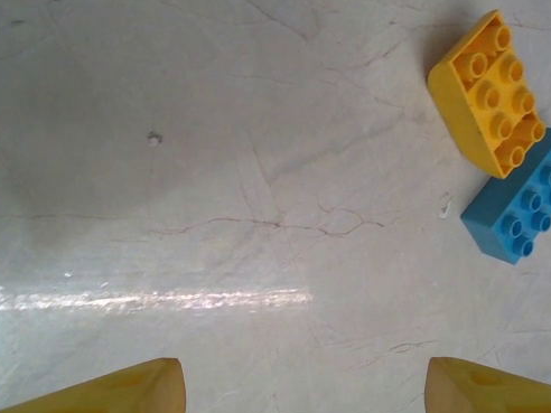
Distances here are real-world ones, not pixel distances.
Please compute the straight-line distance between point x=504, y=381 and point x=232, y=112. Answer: 0.111 metres
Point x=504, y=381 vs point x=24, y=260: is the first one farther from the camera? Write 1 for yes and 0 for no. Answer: 0
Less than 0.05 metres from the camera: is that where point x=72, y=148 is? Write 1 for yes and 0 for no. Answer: 0
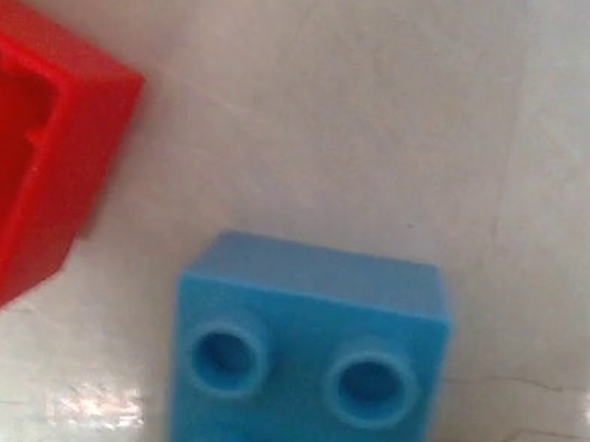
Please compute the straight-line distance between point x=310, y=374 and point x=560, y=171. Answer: 0.041 metres
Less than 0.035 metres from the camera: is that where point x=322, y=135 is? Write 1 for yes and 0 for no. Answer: 0
